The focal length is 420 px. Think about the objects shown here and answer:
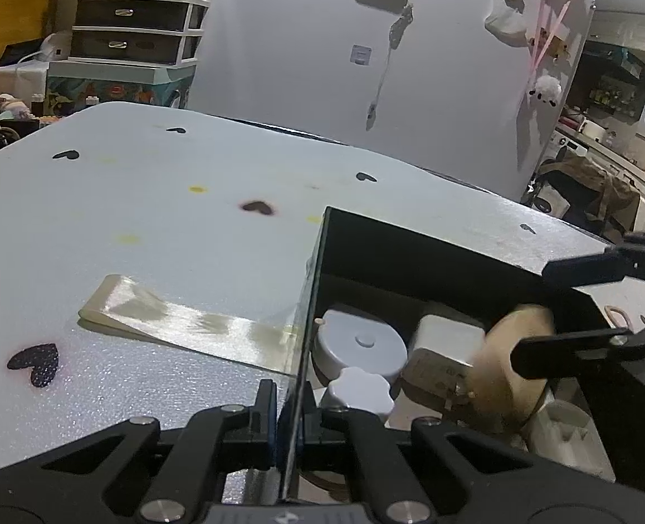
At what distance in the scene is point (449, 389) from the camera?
0.722ft

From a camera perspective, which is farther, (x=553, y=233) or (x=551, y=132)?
(x=551, y=132)

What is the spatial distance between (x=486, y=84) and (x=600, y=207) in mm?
570

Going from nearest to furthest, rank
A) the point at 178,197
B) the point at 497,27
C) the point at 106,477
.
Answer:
the point at 106,477
the point at 178,197
the point at 497,27

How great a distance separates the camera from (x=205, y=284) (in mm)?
259

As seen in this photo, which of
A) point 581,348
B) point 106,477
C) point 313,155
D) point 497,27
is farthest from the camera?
point 497,27

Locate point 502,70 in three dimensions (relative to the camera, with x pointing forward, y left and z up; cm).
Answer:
(112.0, -57.1, 60.4)

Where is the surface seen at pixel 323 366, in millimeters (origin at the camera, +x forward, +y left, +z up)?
(213, -1, -55)

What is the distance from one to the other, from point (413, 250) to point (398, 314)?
0.041 m

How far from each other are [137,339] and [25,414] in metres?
0.075

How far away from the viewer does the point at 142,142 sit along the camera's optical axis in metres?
0.450

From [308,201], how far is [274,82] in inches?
36.30

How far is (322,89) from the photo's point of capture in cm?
119.7

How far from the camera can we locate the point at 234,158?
1.539 ft

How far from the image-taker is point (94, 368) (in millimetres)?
179

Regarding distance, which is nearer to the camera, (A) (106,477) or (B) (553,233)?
(A) (106,477)

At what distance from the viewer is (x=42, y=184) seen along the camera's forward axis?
0.315 m

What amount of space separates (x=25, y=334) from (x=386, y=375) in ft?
0.645

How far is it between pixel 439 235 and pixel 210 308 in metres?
0.283

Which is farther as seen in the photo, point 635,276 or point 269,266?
point 269,266

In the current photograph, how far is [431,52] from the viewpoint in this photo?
3.668 feet

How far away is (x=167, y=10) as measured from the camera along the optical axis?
871mm

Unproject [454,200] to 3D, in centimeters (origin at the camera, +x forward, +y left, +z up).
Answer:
(56.6, -18.8, 8.9)
